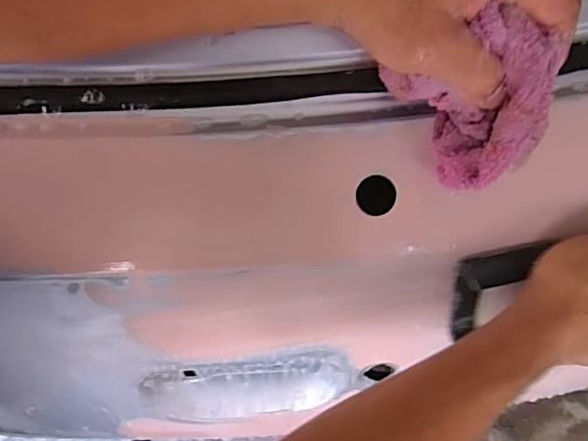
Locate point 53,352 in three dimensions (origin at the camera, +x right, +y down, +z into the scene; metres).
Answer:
(-0.191, 0.105, 0.416)

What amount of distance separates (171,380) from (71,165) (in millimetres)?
215

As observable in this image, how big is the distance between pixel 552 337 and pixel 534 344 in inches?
0.58

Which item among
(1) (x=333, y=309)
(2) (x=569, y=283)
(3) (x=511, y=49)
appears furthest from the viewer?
(1) (x=333, y=309)

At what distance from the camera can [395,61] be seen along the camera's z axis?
30.5 cm

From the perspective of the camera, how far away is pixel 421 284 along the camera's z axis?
389 millimetres

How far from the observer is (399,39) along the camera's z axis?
293 mm

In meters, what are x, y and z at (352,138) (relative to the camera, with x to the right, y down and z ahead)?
(0.037, -0.052, 0.349)

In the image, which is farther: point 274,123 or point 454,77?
point 274,123

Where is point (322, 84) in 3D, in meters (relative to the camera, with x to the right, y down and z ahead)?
(0.018, -0.087, 0.352)

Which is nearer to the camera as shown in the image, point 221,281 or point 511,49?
point 511,49

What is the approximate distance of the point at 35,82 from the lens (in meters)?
0.338

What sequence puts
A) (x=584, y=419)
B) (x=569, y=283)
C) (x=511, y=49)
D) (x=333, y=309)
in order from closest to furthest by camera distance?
(x=511, y=49)
(x=569, y=283)
(x=333, y=309)
(x=584, y=419)

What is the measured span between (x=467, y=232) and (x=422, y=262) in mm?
37

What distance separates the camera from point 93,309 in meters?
0.378

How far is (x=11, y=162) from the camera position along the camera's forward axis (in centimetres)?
33.8

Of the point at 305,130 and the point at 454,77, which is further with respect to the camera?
the point at 305,130

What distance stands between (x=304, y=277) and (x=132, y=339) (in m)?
0.143

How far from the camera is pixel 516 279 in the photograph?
0.363m

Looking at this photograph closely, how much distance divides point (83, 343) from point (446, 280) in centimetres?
27.7

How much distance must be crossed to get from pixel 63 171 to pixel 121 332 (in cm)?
13.0

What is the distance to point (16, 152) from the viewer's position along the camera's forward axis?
338 mm

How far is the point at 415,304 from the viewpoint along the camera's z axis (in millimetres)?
405
